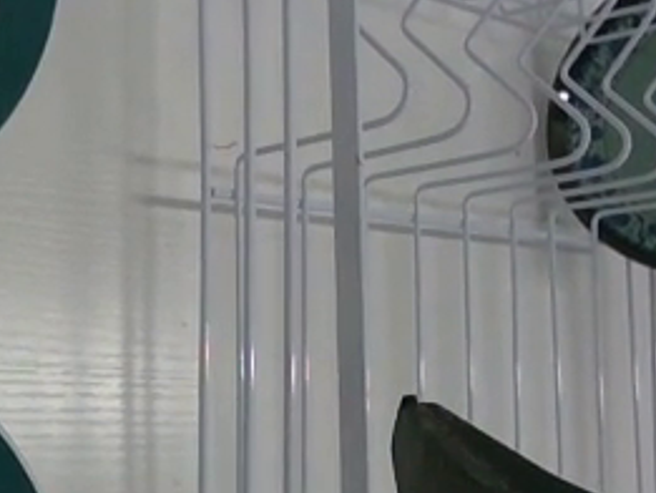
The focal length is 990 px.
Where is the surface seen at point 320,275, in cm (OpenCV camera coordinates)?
(-0.4, 1.2, 39.7)

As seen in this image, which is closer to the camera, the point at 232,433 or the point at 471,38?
the point at 232,433

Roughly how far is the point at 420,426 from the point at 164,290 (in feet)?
0.730

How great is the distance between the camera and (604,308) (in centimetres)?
52.5

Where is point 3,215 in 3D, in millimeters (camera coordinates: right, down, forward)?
(-105, -10, 308)

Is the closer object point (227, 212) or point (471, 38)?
point (227, 212)

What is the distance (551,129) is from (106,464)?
289 millimetres

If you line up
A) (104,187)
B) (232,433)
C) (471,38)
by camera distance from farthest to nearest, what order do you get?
(471,38) → (232,433) → (104,187)

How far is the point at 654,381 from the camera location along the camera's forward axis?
1.789 feet

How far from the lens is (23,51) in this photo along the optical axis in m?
0.300

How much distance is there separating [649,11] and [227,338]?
0.240m

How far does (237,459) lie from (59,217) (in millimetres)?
111

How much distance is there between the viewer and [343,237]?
26.0 cm

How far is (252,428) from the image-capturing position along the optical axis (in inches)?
14.32

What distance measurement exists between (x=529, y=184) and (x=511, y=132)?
0.027m

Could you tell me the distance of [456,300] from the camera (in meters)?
0.450

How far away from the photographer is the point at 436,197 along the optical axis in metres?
0.449

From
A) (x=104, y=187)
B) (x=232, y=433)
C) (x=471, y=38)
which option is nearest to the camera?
(x=104, y=187)

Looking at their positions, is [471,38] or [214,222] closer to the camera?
[214,222]

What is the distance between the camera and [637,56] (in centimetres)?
47.9

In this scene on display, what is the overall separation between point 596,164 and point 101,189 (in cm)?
26.2

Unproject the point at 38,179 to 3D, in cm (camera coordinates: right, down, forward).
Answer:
(-9.6, -2.2, 31.8)

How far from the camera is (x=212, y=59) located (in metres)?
0.374
